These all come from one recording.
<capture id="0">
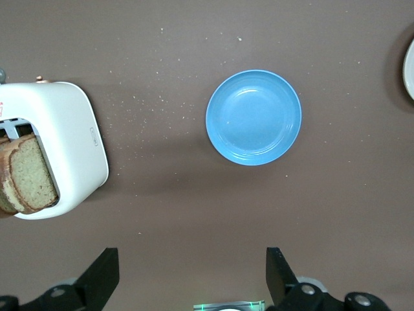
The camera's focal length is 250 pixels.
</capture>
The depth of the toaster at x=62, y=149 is 397 mm.
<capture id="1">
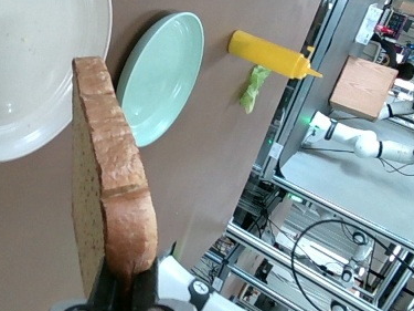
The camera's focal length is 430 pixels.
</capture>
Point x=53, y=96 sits 423 mm from the camera.
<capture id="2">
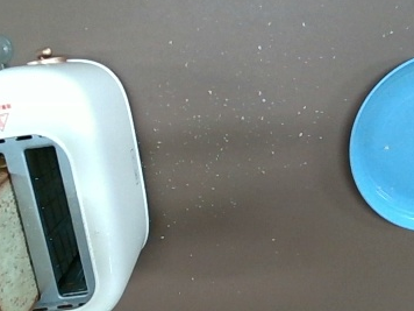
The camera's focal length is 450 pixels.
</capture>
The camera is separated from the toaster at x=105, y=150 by 360 mm.
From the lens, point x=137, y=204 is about 458 mm away.
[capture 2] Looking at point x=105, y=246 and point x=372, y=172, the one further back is point x=372, y=172.
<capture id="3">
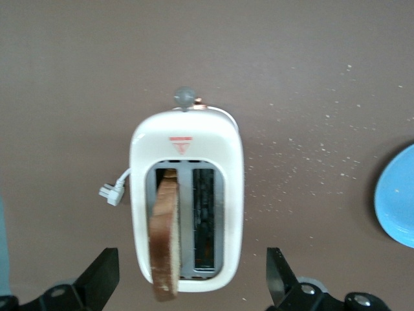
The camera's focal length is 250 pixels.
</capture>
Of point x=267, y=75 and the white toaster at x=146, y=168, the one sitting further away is point x=267, y=75.
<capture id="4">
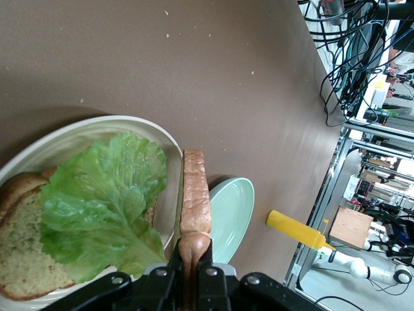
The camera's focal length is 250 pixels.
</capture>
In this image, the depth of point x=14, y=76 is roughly 160 mm.
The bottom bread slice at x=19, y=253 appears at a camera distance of 179 mm.
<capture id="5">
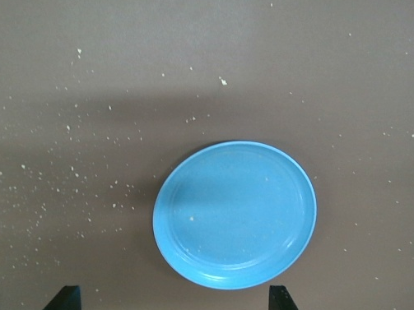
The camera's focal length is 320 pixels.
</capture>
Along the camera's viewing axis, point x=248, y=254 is 415 mm out.
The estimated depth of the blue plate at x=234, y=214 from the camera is 398 mm.
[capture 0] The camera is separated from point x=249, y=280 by 658 mm.
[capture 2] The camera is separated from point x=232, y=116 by 498 mm.
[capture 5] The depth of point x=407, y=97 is 393 mm.
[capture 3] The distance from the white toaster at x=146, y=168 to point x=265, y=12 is 301 mm.
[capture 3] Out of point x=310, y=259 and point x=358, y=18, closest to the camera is point x=358, y=18.
